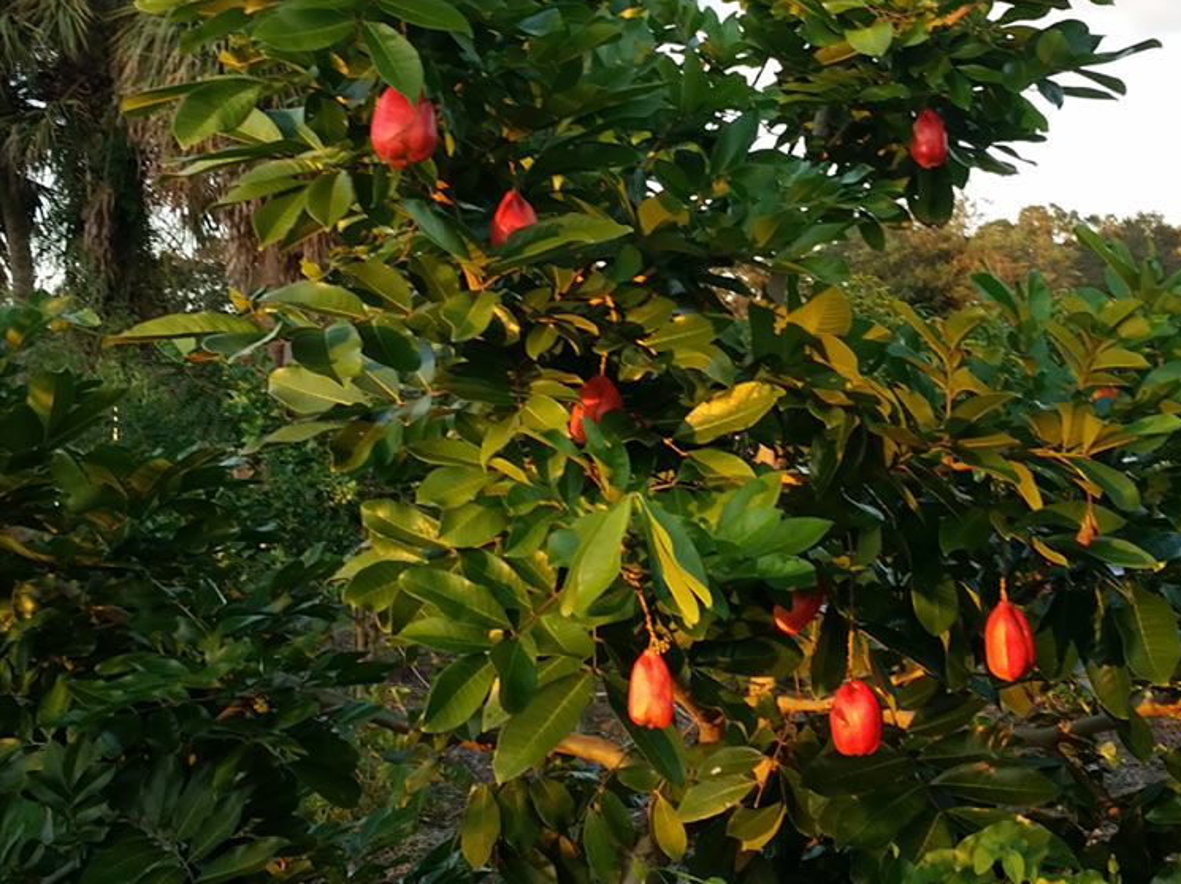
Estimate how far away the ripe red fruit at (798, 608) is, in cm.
178.2
